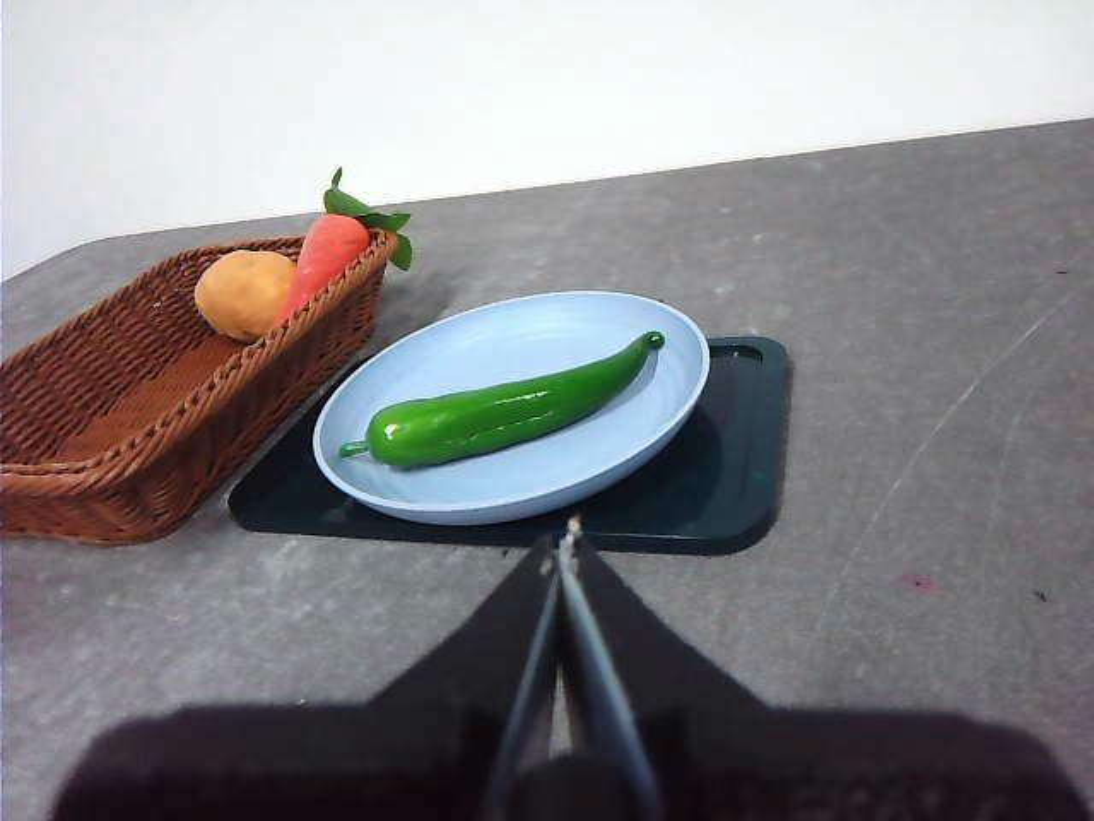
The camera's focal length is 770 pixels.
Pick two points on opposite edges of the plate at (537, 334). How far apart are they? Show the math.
Physical span ≈ 18.6 cm
Edges: (316, 463), (709, 356)
Span in pixels = √((709 − 316)² + (463 − 356)²) = 407 px
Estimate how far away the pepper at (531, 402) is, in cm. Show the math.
Physical span ≈ 15.0 cm
Edges: (343, 456), (637, 372)
Span in pixels = √((637 − 343)² + (456 − 372)²) = 306 px
Distance = focal length × physical span ÷ span in pixels = 770 × 15.0 ÷ 306 = 37.7 cm
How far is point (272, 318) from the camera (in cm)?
49.9
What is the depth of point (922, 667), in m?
0.240
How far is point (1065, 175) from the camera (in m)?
0.531
